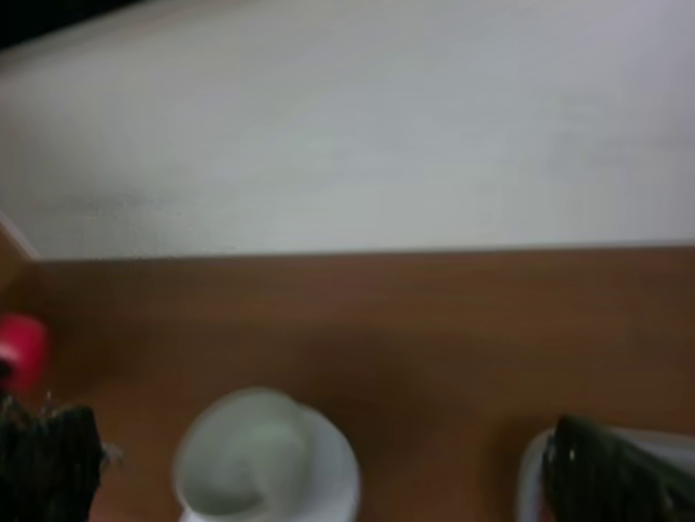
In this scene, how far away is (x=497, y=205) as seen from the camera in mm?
609

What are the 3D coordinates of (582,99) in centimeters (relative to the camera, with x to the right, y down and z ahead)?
(24.7, -17.0, 50.0)

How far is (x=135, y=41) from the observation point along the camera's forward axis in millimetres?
598

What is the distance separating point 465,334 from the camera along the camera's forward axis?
0.531 metres

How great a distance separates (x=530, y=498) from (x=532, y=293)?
0.883 ft

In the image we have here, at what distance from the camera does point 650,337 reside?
468 mm

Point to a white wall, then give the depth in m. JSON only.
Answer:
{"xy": [375, 131], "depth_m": 0.589}

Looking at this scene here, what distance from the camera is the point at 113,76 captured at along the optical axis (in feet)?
2.101

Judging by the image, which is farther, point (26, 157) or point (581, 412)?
point (26, 157)

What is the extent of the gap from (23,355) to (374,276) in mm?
418

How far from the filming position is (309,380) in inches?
21.24

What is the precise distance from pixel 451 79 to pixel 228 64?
0.903 ft

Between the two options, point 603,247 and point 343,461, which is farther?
point 603,247

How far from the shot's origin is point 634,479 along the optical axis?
2.81 inches

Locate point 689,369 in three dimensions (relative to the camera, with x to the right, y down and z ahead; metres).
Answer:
(0.310, 0.098, 0.434)

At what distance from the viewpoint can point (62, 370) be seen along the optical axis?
0.675m

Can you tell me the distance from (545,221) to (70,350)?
0.712 m

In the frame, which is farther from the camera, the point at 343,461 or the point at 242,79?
the point at 242,79
